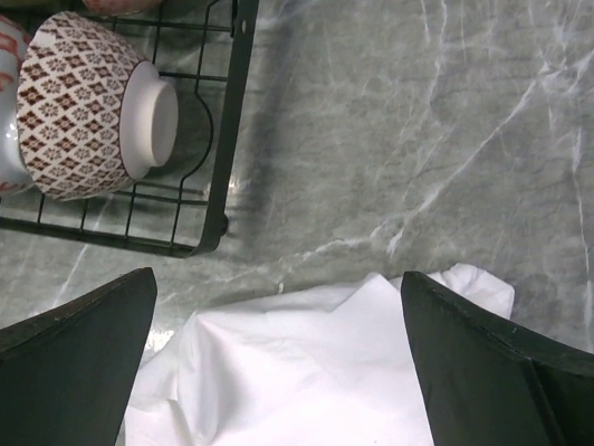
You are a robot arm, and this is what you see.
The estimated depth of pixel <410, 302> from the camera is 5 inches.
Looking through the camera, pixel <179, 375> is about 12 inches away.
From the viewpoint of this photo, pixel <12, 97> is 10 inches away.
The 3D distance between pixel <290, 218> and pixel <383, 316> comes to 4 inches.
